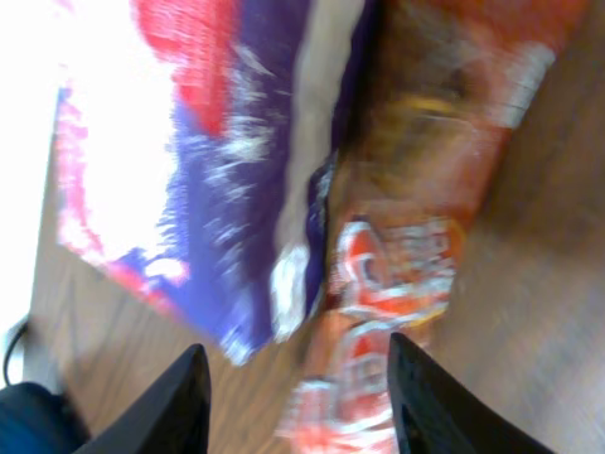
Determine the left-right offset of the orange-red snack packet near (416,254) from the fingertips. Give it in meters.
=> 0.038 m to the right
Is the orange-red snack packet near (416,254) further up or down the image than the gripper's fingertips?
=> up
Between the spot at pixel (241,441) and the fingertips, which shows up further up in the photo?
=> the fingertips
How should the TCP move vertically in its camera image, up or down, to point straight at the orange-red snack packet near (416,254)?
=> up
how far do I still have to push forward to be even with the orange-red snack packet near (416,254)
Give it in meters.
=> 0.032 m
